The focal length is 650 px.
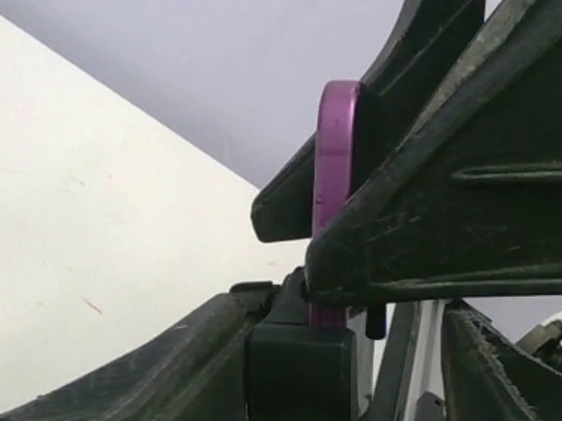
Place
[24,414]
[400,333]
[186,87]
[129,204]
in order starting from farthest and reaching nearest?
1. [186,87]
2. [400,333]
3. [129,204]
4. [24,414]

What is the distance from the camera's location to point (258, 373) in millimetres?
129

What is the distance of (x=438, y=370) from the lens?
61.0 cm

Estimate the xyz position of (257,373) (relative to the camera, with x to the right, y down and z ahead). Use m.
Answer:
(-0.004, 0.032, 0.129)

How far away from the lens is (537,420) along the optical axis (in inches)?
2.85

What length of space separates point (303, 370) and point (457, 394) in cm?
3.3

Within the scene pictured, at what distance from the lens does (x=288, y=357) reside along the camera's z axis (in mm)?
127

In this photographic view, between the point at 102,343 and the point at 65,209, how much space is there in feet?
0.448

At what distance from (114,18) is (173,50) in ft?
0.238

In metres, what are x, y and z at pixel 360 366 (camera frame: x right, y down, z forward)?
(0.017, 0.033, 0.136)

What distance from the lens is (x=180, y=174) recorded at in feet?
2.161

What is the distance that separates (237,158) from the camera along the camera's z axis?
29.94 inches

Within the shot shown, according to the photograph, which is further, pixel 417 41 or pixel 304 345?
pixel 417 41

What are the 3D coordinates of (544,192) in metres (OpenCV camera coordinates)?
(0.054, -0.004, 0.128)

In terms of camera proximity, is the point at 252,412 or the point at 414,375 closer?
the point at 252,412

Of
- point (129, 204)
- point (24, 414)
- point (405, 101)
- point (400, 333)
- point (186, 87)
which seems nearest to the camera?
point (24, 414)

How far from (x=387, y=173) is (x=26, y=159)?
48.0 cm

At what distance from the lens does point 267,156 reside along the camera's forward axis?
2.466 feet

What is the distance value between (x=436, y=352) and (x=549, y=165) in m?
0.543

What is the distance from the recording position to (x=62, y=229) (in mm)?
502

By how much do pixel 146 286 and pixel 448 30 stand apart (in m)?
0.350

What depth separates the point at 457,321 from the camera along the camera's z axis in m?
0.118

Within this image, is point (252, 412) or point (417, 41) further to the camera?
point (417, 41)
